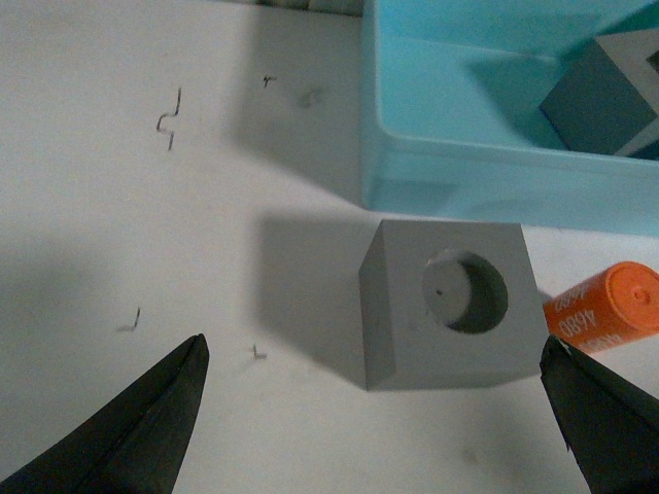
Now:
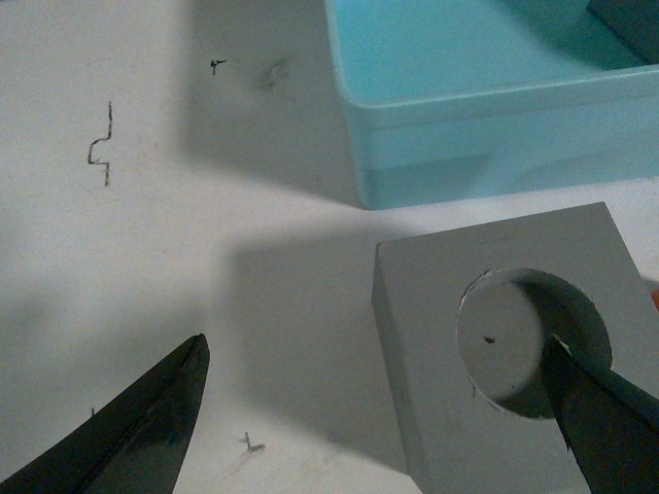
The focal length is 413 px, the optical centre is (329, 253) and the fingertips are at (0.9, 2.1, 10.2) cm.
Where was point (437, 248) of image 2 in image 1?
[417, 229]
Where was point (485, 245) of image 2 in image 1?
[447, 233]
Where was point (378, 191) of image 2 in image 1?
[379, 196]
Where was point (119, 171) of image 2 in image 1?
[181, 141]
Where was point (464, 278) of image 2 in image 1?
[432, 249]
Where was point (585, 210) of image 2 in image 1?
[509, 226]
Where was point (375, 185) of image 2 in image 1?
[378, 190]
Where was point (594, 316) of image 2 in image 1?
[502, 285]
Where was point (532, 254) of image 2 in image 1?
[473, 244]
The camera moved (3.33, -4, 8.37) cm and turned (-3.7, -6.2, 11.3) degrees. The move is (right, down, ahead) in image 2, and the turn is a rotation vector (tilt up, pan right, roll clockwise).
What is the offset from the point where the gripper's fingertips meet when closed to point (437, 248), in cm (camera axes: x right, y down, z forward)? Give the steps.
Match in image 1: (417, 229)
Lens distortion: small
Corrected for the turn = (417, 229) rotated by (3.7, 6.2, -11.3) degrees = (456, 179)
Shift in y = 179 - 248 = -69 px
Pixels from centre = 179 - 253 = -74 px
Depth = (focal length · move down - pixels from centre · move ahead) / shift = (413 · (-4) - (-74) · 8.37) / (-69) = (-1652 - (-619.38)) / (-69) = -1032.62 / (-69) = 15.0 cm
Right of the camera = (x - centre x) · depth / focal length = (437 - 329) · 15.0 / 413 = 3.9 cm
Down from the camera = (y - centre y) · depth / focal length = (248 - 253) · 15.0 / 413 = -0.2 cm
From the fingertips = (right, down, depth) - fingertips = (3.9, -0.2, 15.0) - (0.9, 2.1, 10.2) = (3.0, -2.3, 4.8) cm
If I closed now, would that point be between the fingertips? no
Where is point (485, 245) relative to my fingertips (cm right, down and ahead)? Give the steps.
Match in image 1: (447, 233)
Lens distortion: small
Corrected for the turn = (447, 233) rotated by (3.7, 6.2, -11.3) degrees = (489, 177)
Shift in y = 177 - 245 = -68 px
Pixels from centre = 177 - 253 = -76 px
Depth = (focal length · move down - pixels from centre · move ahead) / shift = (413 · (-4) - (-76) · 8.37) / (-68) = (-1652 - (-636.12)) / (-68) = -1015.88 / (-68) = 14.9 cm
Right of the camera = (x - centre x) · depth / focal length = (485 - 329) · 14.9 / 413 = 5.6 cm
Down from the camera = (y - centre y) · depth / focal length = (245 - 253) · 14.9 / 413 = -0.3 cm
From the fingertips = (right, down, depth) - fingertips = (5.6, -0.3, 14.9) - (0.9, 2.1, 10.2) = (4.7, -2.4, 4.7) cm
If I closed now, would that point be between the fingertips? no
